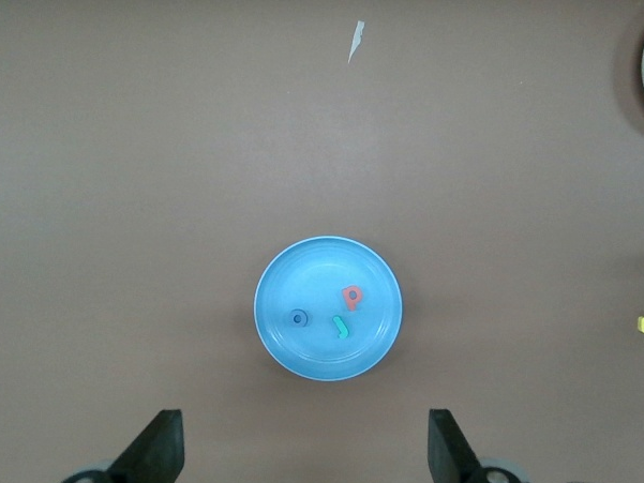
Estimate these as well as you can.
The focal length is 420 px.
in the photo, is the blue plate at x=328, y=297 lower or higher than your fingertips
Higher.
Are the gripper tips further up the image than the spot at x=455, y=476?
Yep.
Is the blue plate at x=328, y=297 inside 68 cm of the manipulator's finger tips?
Yep.
